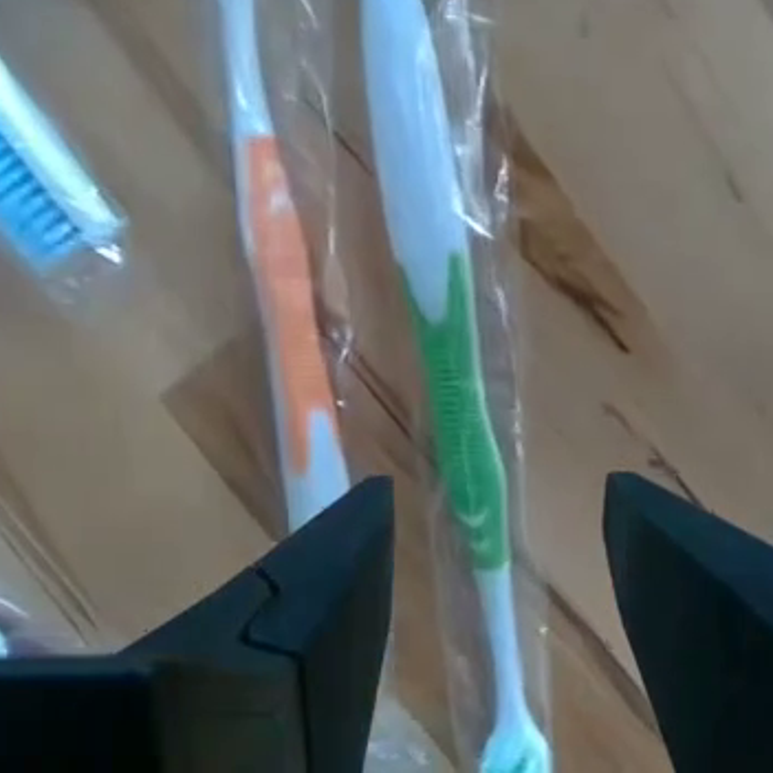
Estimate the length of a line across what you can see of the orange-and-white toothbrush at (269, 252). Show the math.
Real size ≈ 1.1 cm
Opposite edges: (246, 256), (305, 247)
Size in the image = √((305 − 246)² + (256 − 247)²) = 60 px
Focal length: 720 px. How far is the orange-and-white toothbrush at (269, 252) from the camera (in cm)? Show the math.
Distance from the camera = focal length × real size ÷ size in the image = 720 × 1.1 ÷ 60 = 13.2 cm
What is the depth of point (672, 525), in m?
0.084
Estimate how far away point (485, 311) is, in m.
0.131
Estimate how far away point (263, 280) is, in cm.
13.2
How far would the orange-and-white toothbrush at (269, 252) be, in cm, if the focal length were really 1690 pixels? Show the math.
Distance from the camera = focal length × real size ÷ size in the image = 1690 × 1.1 ÷ 60 = 31.0 cm
